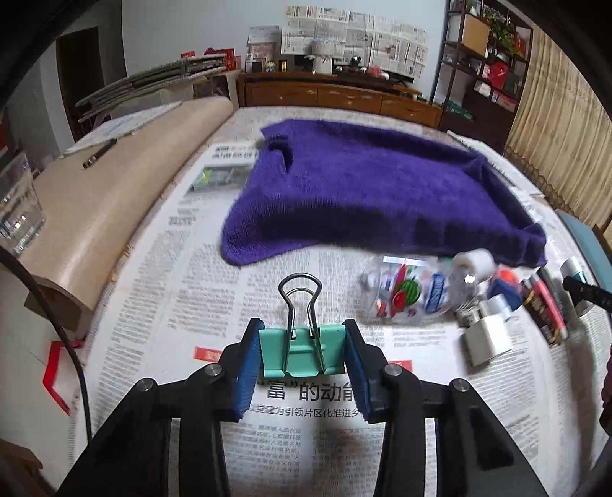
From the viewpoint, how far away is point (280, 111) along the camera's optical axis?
0.438m

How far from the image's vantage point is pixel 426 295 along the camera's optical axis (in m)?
0.129

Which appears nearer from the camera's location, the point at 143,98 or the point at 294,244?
the point at 294,244

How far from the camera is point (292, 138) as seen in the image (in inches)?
10.47

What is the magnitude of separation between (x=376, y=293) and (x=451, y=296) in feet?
0.178

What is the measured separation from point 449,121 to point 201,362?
2.632 m

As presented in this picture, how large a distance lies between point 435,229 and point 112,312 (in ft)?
0.869

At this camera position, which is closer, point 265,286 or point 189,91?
point 265,286

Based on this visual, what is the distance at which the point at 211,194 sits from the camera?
227 mm

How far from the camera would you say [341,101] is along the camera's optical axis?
5.333 feet

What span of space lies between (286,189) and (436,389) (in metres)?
0.168

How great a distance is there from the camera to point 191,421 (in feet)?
0.161

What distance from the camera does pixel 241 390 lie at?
6.9 centimetres

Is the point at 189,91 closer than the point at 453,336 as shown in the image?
No

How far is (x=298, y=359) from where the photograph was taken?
109 millimetres

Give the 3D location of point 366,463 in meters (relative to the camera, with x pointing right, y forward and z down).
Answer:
(0.035, 0.091, 0.108)

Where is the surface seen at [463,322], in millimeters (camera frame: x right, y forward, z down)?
(123, 146, 43)

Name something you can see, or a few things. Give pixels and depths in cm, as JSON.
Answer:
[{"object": "green binder clip", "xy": [302, 354], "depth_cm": 10.8}, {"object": "purple towel", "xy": [375, 191], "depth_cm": 23.2}, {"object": "white charger", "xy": [488, 338], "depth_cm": 11.3}, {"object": "newspaper", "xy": [180, 275], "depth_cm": 16.2}]
